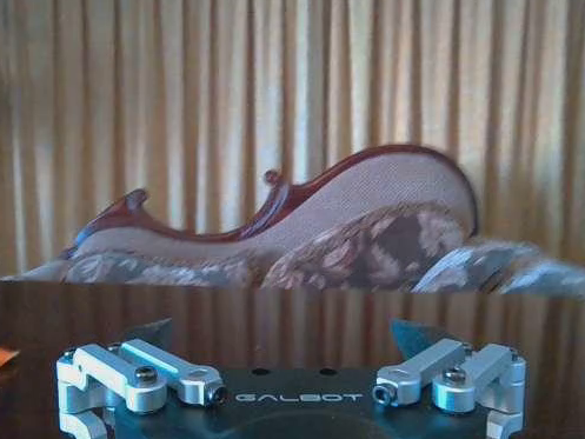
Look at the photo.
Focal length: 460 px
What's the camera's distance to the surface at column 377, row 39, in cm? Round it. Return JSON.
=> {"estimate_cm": 233}
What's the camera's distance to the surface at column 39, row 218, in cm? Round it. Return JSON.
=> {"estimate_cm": 243}
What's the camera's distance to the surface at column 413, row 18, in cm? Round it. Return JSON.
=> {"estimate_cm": 232}
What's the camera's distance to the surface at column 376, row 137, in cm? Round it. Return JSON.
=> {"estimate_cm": 238}
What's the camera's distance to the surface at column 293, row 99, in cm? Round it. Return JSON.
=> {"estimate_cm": 233}
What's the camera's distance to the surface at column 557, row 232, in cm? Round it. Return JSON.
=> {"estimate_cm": 233}
